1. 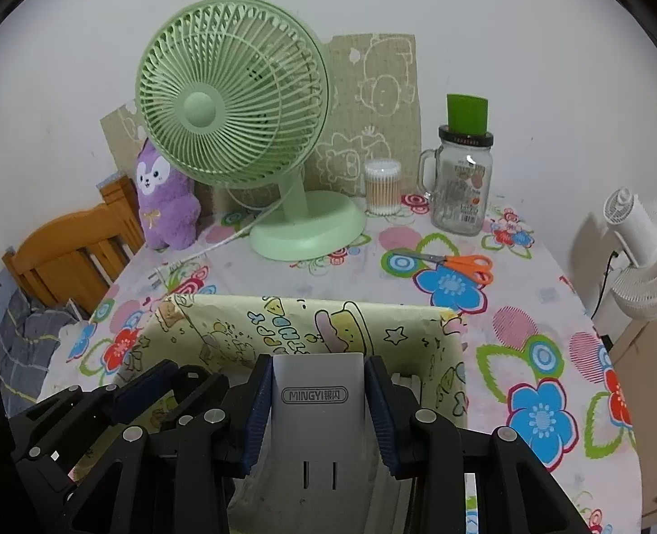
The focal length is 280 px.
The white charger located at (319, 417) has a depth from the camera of 4 in.
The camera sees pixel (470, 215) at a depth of 13 in.
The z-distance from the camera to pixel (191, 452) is 2 in.
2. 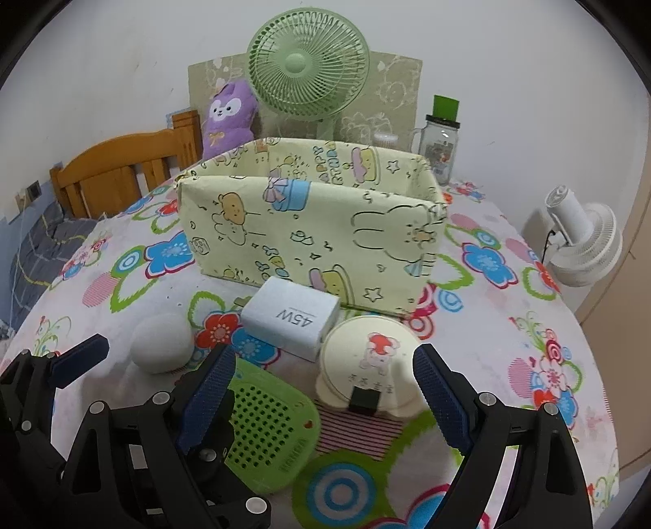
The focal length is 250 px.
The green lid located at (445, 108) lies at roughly 14 in from the camera.
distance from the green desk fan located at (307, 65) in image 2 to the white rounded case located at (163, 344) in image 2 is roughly 16 in
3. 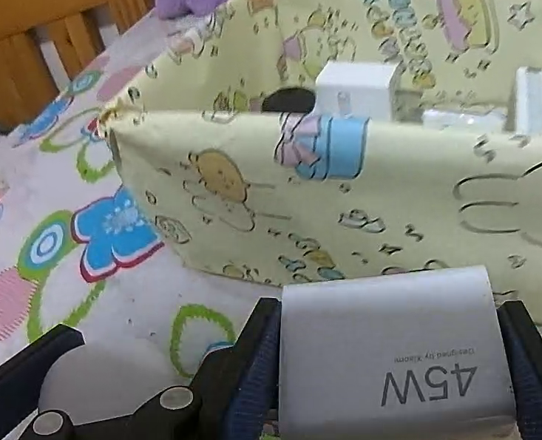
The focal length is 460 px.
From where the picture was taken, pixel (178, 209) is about 7 in away.
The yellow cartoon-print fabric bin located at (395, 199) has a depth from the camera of 5 in.
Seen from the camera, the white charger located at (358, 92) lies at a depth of 10 in.
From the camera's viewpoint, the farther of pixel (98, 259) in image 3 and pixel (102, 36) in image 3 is pixel (102, 36) in image 3.
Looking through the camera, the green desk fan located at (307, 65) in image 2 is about 11 in away.
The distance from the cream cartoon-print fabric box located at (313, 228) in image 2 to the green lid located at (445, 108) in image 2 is 17 in.
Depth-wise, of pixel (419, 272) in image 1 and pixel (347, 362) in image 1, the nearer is pixel (347, 362) in image 1.
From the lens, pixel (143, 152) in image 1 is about 15 in away.
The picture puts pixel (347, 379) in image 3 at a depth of 4 in.
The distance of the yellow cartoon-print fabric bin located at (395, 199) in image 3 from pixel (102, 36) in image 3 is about 29 in.
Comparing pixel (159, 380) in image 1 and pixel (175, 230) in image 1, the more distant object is pixel (175, 230) in image 1.
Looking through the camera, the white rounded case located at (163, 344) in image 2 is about 6 in away.
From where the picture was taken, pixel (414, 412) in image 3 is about 4 in away.
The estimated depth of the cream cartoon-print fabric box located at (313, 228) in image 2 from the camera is 6 in.
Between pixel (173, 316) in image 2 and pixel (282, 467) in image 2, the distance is 5 in.
